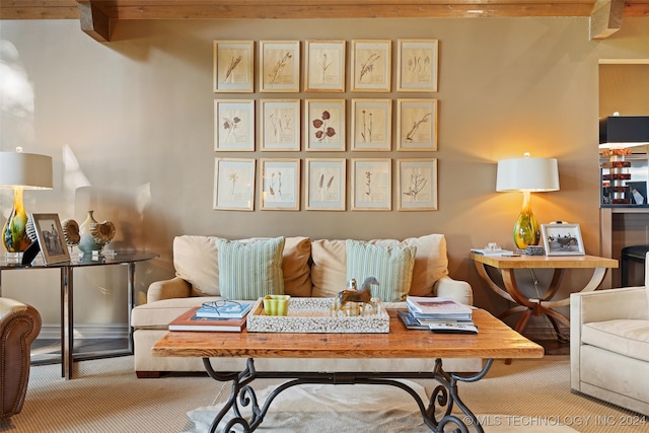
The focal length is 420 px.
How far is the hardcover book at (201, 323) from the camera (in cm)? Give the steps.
Endpoints: (170, 322), (245, 324)
True span ≈ 30.5 cm
Apparent span = √((245 − 170)² + (324 − 322)²) = 75 px
Distance from the camera = focal length × true span ÷ apparent span = 420 × 30.5 ÷ 75 = 170.8 cm
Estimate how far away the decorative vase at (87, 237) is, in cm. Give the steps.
Endpoints: (88, 210), (98, 250)
True span ≈ 29.8 cm
Apparent span = √((98 − 88)² + (250 − 210)²) = 41 px
Distance from the camera = focal length × true span ÷ apparent span = 420 × 29.8 ÷ 41 = 305.3 cm
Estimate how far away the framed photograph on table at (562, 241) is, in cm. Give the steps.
Endpoints: (542, 239), (582, 239)
True span ≈ 30.4 cm
Apparent span = 582 − 542 = 40 px
Distance from the camera = focal length × true span ÷ apparent span = 420 × 30.4 ÷ 40 = 319.2 cm
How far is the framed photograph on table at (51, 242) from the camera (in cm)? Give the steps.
Endpoints: (45, 213), (57, 263)
True span ≈ 34.4 cm
Apparent span = √((57 − 45)² + (263 − 213)²) = 51 px
Distance from the camera = focal length × true span ÷ apparent span = 420 × 34.4 ÷ 51 = 283.3 cm
